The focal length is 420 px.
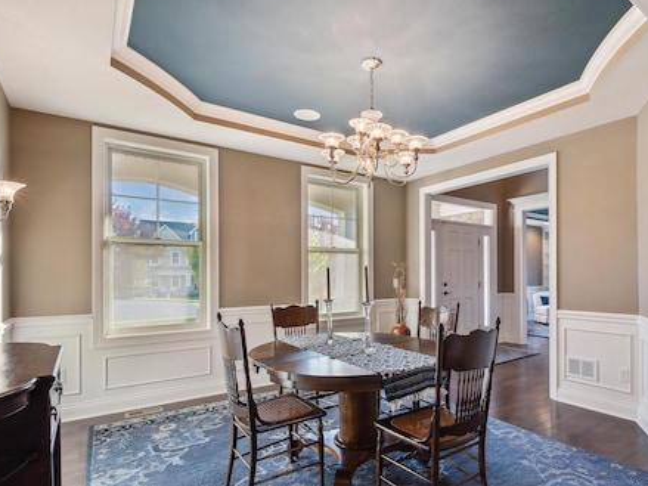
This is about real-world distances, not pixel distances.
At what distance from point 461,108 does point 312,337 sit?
2.45 meters

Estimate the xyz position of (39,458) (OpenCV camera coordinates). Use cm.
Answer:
(-75, 58, 124)

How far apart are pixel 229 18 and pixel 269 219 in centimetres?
253

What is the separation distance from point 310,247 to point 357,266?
76 cm

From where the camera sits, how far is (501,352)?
5949 mm

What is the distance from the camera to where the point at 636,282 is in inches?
127

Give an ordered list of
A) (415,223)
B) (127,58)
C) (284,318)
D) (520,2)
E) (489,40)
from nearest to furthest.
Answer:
1. (520,2)
2. (489,40)
3. (127,58)
4. (284,318)
5. (415,223)

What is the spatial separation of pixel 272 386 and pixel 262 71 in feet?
10.5

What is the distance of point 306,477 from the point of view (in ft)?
8.56

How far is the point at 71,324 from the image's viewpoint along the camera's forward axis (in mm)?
3954

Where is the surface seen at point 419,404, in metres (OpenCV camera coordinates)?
(0.85, 1.40, 3.56)

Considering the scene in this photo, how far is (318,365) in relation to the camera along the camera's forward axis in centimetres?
243

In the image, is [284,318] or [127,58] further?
[284,318]

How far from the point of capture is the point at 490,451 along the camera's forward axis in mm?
2791

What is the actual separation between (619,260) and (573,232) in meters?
0.50

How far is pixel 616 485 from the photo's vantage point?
7.33ft

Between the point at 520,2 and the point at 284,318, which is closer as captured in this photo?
the point at 520,2

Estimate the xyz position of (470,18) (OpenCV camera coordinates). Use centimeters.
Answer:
(87, -133, 238)

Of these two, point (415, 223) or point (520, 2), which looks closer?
point (520, 2)

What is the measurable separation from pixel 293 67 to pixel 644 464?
3.64 m

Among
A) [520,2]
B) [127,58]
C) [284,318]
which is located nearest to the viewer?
[520,2]

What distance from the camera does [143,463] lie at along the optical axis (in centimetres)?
295

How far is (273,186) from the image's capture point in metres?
4.94
